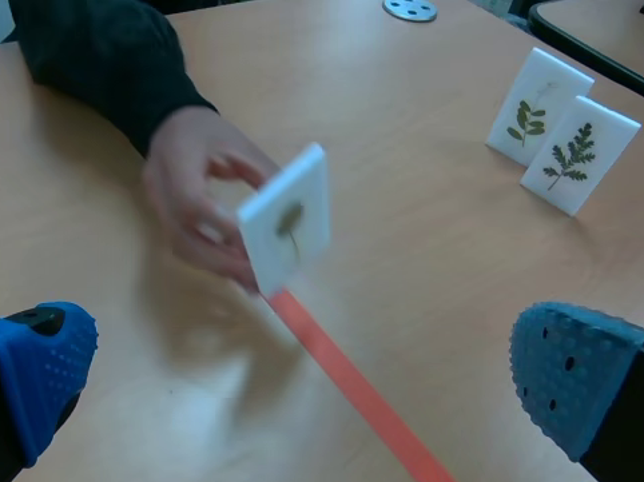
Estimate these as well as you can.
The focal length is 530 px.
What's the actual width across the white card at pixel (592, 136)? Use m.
0.054 m
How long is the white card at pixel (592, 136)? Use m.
0.086 m
